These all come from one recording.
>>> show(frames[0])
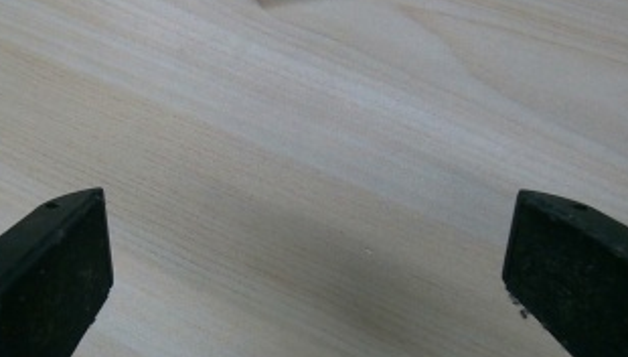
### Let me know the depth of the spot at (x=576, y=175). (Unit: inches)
6.0

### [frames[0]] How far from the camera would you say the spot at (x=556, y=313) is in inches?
3.4

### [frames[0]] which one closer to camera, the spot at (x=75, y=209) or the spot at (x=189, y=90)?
spot at (x=75, y=209)

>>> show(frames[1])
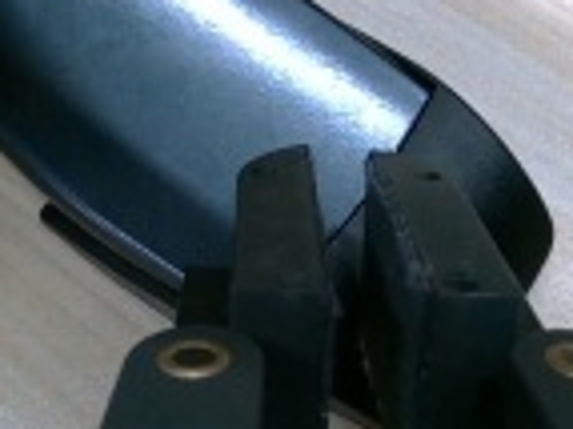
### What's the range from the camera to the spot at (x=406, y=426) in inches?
3.0

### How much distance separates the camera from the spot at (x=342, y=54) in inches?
4.8

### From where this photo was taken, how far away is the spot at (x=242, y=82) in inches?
4.8

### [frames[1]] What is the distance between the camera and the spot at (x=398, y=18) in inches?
5.6

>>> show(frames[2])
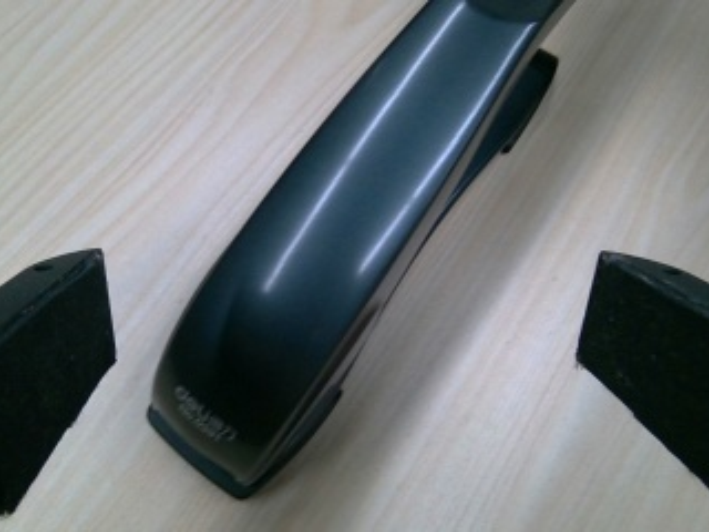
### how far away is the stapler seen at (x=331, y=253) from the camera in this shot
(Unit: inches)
4.5

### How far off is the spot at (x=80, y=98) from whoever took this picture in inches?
8.3

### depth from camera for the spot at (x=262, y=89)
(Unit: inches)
8.8

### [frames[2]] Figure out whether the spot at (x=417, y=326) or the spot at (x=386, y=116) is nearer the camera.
spot at (x=386, y=116)

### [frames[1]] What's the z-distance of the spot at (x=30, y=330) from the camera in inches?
4.9

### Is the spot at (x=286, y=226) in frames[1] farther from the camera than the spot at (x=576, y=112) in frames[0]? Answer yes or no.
no

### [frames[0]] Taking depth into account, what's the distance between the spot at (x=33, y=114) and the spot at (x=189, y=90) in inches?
2.5

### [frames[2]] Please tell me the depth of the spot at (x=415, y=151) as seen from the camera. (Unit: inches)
4.7

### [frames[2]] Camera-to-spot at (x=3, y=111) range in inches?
8.0

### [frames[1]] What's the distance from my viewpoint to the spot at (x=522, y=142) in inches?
5.3

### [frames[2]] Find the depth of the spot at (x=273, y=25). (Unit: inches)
9.4

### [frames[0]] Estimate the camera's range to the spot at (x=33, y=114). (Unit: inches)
6.3

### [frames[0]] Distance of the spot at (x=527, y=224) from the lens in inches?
3.6

